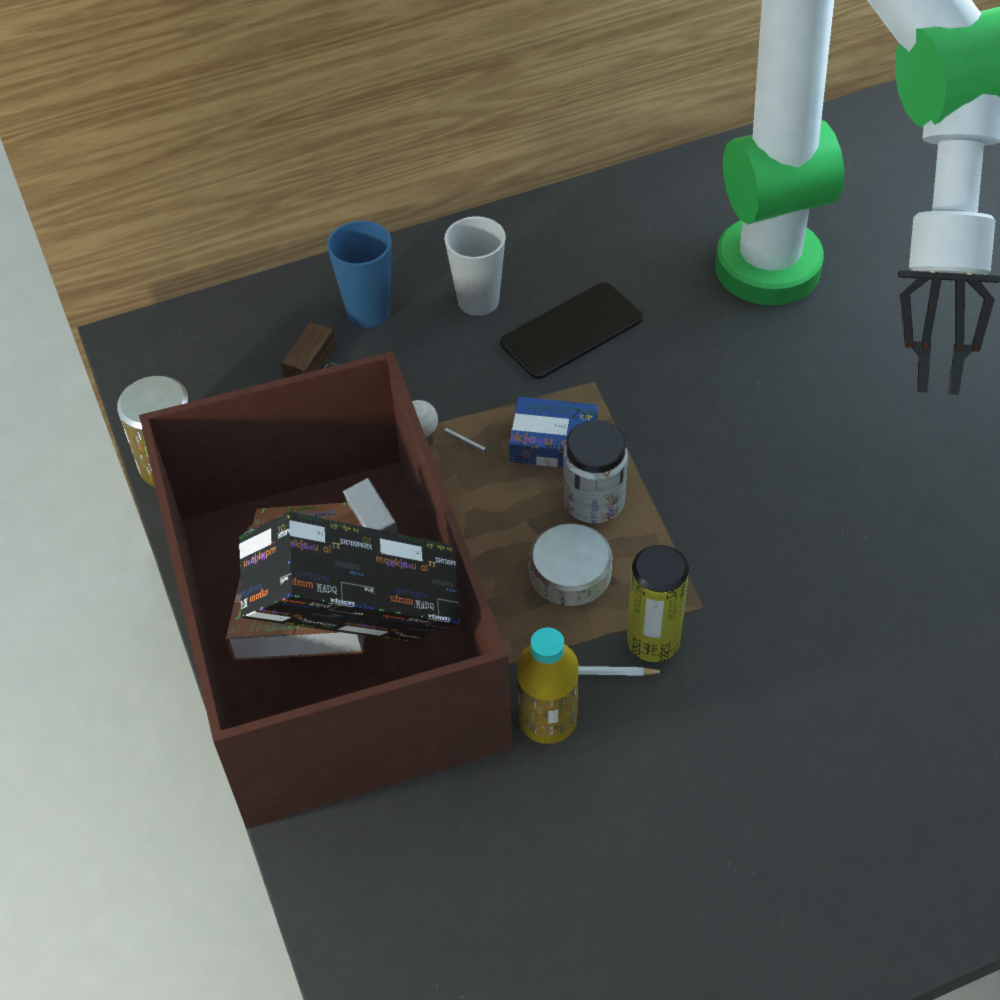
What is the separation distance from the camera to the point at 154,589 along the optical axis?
2330 mm

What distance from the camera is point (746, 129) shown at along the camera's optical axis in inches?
77.98

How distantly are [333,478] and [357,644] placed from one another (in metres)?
0.317

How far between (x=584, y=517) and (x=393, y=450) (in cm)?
22.2

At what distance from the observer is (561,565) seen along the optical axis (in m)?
1.525

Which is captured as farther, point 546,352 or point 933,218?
point 546,352

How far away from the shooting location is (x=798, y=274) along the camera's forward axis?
5.796 feet

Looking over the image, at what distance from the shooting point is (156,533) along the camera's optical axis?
1608mm

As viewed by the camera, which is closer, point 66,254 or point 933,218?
point 933,218

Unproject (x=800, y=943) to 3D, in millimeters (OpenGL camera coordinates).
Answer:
(263, -388, -1318)

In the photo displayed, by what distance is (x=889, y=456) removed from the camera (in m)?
1.643

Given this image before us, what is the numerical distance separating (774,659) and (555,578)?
0.759ft

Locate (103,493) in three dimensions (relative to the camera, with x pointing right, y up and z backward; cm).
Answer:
(-64.4, 1.1, -244.7)

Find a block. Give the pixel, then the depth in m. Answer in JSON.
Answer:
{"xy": [370, 507], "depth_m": 1.448}

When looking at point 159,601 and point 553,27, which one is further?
point 159,601

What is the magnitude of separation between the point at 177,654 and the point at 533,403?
0.862m

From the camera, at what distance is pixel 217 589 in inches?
61.32

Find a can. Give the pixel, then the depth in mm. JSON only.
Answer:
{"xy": [657, 603], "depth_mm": 1404}

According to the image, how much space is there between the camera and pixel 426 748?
138.7 cm
